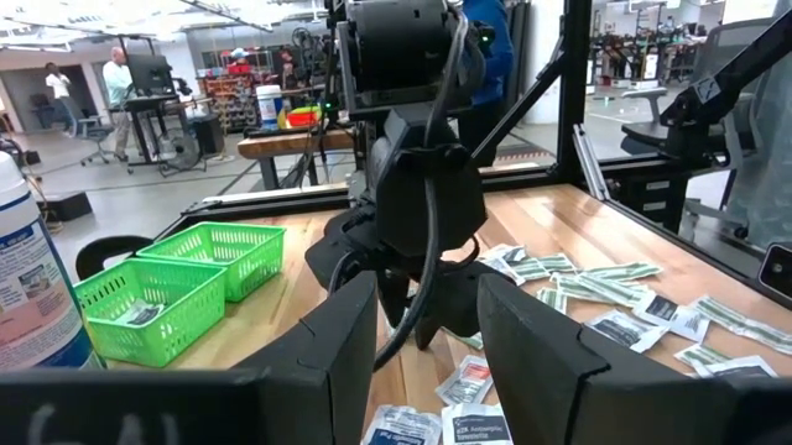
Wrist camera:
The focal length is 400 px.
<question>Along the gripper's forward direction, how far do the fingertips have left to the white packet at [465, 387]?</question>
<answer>16.1 cm</answer>
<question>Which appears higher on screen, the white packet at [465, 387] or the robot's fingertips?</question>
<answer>The robot's fingertips</answer>
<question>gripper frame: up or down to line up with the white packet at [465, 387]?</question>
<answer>Down</answer>
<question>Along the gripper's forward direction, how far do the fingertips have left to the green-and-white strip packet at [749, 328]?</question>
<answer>20.4 cm</answer>
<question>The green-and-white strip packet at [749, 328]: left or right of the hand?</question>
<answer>Right</answer>
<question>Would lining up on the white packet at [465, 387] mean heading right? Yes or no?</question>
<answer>Yes</answer>
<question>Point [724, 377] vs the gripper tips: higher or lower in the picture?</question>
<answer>Lower</answer>
